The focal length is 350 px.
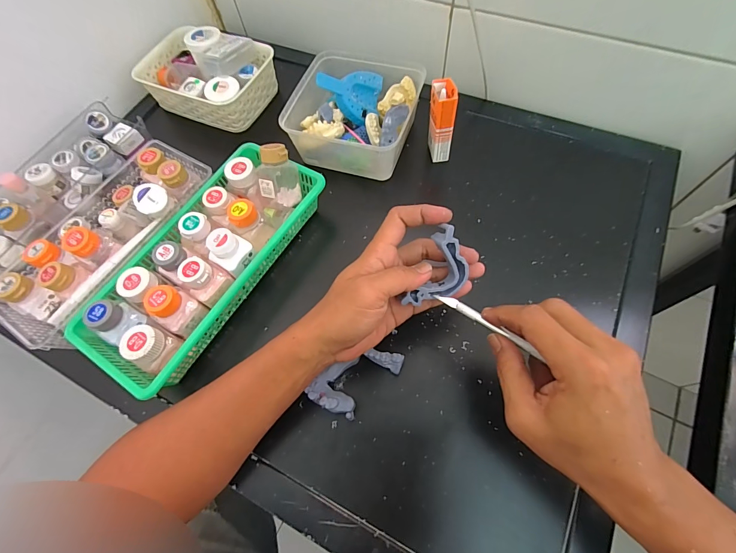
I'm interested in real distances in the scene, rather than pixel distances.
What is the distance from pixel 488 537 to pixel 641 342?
0.822ft

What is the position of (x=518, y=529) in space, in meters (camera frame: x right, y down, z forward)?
(0.133, 0.223, 0.308)

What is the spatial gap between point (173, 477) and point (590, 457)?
0.309 meters

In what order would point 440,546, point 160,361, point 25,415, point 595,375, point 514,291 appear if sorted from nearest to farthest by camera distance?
point 595,375, point 440,546, point 160,361, point 514,291, point 25,415

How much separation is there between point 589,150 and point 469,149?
0.535ft

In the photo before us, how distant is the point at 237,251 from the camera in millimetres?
388

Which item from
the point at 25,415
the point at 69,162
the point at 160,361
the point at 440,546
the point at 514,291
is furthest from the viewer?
the point at 25,415

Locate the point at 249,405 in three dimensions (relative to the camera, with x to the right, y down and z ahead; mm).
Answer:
(-103, 111, 302)

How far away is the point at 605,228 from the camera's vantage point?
1.408ft

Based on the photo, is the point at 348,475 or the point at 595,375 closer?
the point at 595,375

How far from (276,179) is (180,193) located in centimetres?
13.1

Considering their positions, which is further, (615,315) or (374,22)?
(374,22)

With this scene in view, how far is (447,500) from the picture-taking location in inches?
12.67

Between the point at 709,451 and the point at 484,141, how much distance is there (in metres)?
0.412

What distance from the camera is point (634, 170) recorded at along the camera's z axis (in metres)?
0.461

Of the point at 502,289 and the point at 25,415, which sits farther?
the point at 25,415

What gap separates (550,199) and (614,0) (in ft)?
2.473

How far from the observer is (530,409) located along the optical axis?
0.241 metres

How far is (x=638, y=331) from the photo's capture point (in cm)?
37.1

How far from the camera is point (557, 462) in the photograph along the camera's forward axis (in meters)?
0.233

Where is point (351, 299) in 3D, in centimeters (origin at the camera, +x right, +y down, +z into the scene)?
(-1.3, 1.8, 27.9)

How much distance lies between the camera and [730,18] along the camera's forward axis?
0.601 m

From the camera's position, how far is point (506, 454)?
0.332 m
